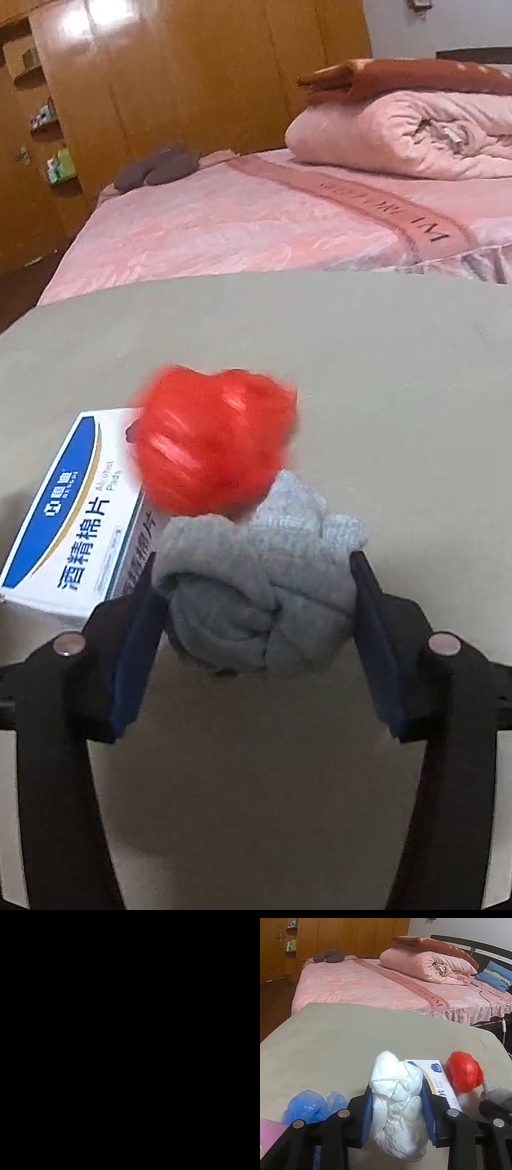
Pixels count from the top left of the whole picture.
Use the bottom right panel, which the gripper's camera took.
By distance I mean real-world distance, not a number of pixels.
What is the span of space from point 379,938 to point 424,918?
3.277 ft

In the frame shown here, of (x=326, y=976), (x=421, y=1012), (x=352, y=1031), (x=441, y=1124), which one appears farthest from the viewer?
(x=326, y=976)

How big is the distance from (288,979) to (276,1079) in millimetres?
3234

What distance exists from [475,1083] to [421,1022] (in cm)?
21.8

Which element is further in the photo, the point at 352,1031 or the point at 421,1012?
the point at 421,1012

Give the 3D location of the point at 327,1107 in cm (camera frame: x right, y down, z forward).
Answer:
(-6.3, 6.8, 14.9)

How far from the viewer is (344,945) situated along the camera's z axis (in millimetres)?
2476

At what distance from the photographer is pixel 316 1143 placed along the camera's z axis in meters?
0.06

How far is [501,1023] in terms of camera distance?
108.6 cm

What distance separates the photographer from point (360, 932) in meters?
2.42

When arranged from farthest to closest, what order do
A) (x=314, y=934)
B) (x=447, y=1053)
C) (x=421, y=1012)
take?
(x=314, y=934) → (x=421, y=1012) → (x=447, y=1053)

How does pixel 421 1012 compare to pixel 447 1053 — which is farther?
pixel 421 1012

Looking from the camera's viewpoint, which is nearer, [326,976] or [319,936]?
[326,976]

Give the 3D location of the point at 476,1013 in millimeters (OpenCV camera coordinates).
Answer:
(589, -202, 886)

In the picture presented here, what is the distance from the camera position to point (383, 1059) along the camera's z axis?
0.11 meters

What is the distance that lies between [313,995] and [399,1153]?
647 millimetres

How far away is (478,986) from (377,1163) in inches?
62.35

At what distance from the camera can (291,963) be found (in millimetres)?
2330

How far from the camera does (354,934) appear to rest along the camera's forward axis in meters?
2.40

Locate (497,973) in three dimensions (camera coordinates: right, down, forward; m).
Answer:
(1.215, -0.788, 1.257)

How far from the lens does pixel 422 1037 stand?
0.32 m

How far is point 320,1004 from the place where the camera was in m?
0.40

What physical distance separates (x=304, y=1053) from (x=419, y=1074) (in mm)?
210
